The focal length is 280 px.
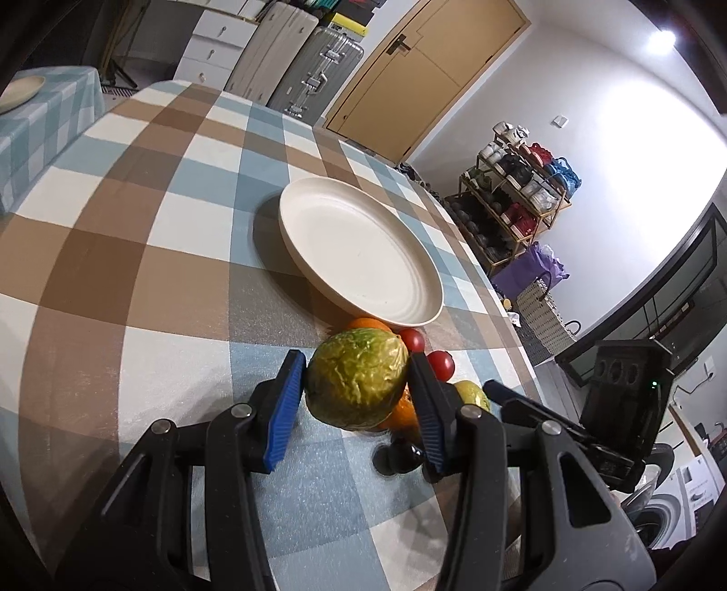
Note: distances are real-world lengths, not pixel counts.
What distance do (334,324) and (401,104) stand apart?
290.1cm

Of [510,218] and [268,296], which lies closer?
[268,296]

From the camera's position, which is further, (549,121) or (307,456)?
(549,121)

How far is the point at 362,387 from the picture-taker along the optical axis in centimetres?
9.9

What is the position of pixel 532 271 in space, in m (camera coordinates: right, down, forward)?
(1.043, -0.089, 1.420)

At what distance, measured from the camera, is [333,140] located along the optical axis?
54.9 centimetres

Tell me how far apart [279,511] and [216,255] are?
7.38 inches

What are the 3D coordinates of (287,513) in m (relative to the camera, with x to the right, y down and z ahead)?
(-0.039, 0.129, 0.117)

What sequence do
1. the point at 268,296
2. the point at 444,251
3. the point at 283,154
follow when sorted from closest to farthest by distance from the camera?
1. the point at 268,296
2. the point at 283,154
3. the point at 444,251

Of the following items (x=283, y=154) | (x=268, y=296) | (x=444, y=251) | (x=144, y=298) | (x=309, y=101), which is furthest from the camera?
(x=309, y=101)

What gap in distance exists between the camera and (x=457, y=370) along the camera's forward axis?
0.294m

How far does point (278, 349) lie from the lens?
188mm

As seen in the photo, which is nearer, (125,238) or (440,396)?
(440,396)

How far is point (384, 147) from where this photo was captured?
276.4 centimetres

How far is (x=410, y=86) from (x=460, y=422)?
3016 mm

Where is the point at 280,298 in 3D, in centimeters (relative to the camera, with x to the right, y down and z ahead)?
(-6.0, 0.9, 21.8)

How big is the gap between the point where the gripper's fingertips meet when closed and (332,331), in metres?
0.100

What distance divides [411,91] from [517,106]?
1072 millimetres

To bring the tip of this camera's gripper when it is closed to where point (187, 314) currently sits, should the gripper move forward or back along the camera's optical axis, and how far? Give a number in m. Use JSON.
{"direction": "forward", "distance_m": 0.030}

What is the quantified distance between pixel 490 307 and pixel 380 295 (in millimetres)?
311

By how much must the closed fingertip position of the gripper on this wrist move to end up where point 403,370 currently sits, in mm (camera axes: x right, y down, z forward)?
(20, -1, -21)

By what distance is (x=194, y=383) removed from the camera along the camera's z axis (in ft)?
0.449

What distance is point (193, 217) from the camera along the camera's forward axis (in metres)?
0.210

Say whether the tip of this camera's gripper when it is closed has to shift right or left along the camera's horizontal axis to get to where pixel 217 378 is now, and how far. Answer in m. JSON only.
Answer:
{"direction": "left", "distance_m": 0.083}

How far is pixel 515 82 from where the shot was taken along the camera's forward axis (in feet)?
6.363

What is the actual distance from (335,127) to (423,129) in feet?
3.341

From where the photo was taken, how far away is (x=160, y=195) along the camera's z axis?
0.198 m
